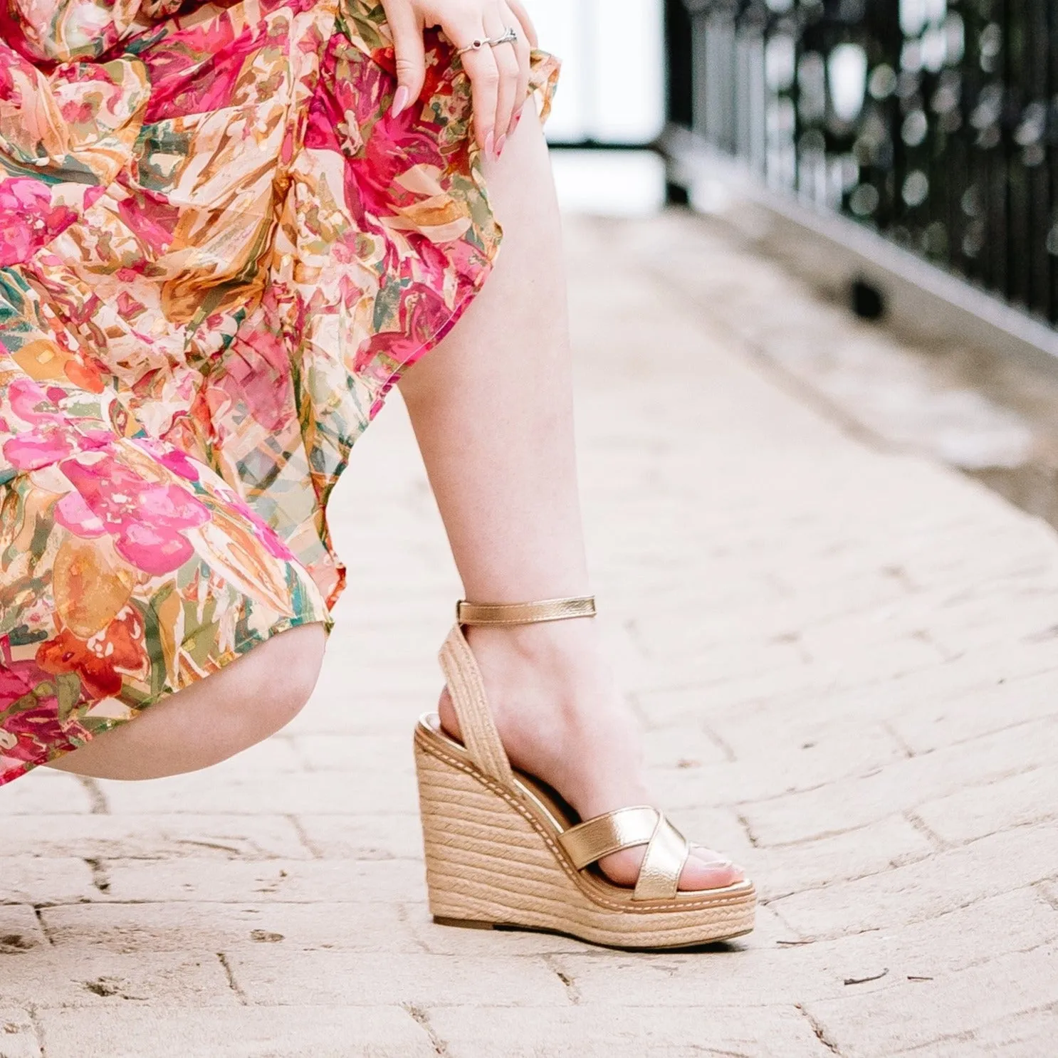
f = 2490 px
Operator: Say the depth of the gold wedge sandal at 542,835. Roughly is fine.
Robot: 164cm
